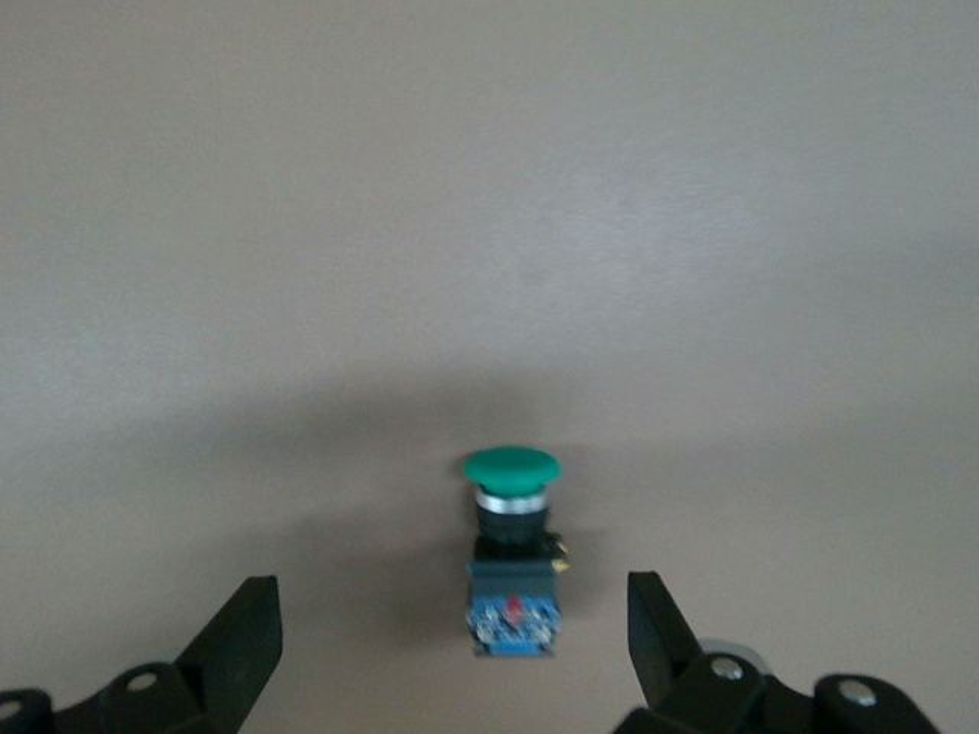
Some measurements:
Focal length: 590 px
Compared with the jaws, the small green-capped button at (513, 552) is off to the right.
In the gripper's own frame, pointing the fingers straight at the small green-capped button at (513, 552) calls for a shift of 2 centimetres right and 2 centimetres down.
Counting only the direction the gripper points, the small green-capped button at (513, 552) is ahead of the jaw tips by 7 centimetres.
